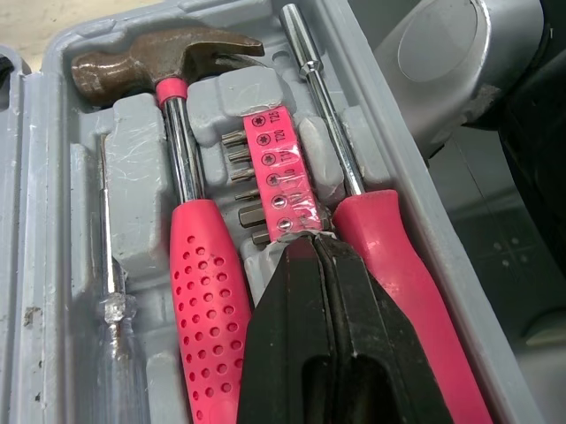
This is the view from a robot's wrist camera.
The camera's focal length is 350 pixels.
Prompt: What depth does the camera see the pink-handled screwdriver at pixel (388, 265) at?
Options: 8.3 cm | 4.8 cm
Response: 8.3 cm

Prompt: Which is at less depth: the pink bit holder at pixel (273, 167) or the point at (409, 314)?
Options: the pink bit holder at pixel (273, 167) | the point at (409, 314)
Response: the point at (409, 314)

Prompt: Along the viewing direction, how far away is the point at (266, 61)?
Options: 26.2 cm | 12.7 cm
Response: 12.7 cm

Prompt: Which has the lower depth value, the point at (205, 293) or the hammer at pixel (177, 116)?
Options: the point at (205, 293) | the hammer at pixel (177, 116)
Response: the point at (205, 293)

